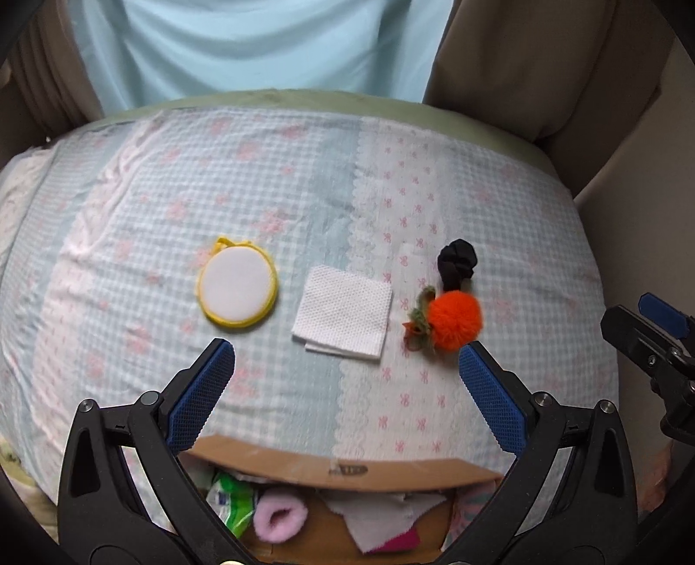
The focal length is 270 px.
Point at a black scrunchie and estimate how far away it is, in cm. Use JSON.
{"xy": [457, 263], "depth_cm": 32.9}
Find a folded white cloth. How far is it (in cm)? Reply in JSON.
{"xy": [343, 318], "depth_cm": 31.9}
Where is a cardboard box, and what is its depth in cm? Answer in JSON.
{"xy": [330, 472], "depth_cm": 19.5}
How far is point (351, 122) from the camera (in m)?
0.465
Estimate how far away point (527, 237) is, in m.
0.399
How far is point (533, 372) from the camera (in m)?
0.302
